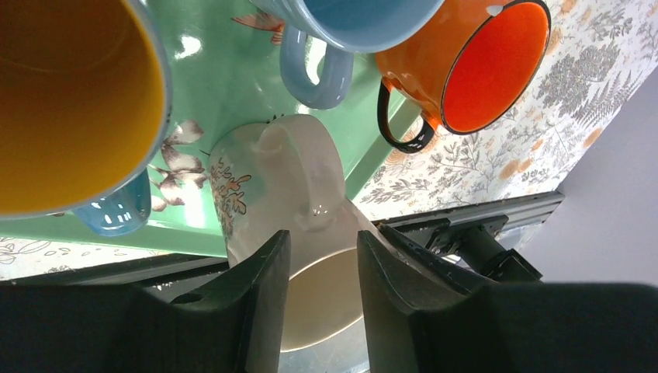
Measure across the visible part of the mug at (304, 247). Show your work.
Actual size ≈ 15.5 cm
Edge pixels: (240, 126), (347, 327)
Size in pixels = √((347 - 240)² + (327 - 126)²) = 228 px
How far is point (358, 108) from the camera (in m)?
0.291
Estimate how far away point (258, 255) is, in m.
0.108
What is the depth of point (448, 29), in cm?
19.5
